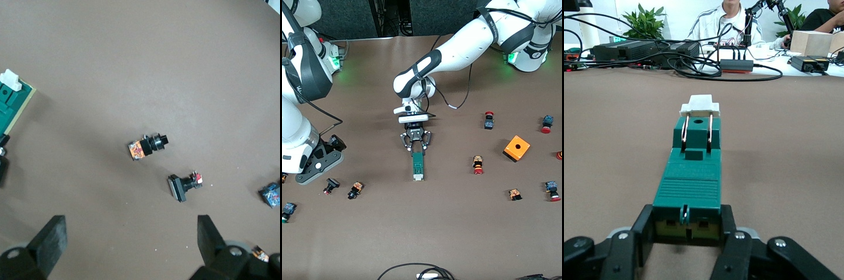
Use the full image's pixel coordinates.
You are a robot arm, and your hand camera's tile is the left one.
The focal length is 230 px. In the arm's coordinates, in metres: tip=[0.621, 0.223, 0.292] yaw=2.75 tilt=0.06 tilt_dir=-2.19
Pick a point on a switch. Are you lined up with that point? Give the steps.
Switch: pixel (8, 105)
Spot straight below the gripper: (138, 161)
Error right in the image ≈ -0.233 m
Error up in the image ≈ 0.113 m
Image right, in the arm's axes = (cos(yaw), sin(yaw)) = (cos(2.75), sin(2.75)) = (-0.924, 0.382)
Image up, in the arm's axes = (-sin(yaw), cos(yaw)) = (-0.382, -0.924)
Move = error right × image right + error up × image up = -0.233 × (-0.924, 0.382) + 0.113 × (-0.382, -0.924) = (0.172, -0.193) m
Goal = tip + move = (0.621, 0.223) + (0.172, -0.193) = (0.793, 0.030) m
Distance to move = √(0.172² + (-0.193)²) = 0.259 m
Lined up (within 0.02 m)? 0.259 ≥ 0.02, so no
